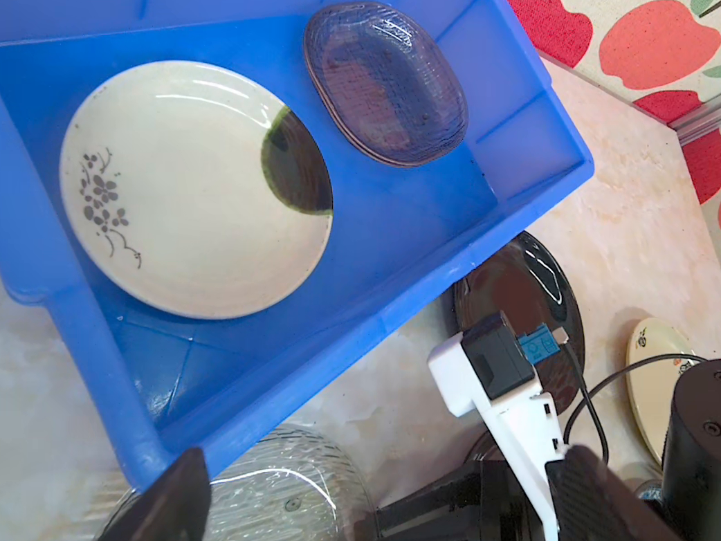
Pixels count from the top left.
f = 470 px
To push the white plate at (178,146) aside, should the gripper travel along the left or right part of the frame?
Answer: left
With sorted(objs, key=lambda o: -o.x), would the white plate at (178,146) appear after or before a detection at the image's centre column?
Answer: after
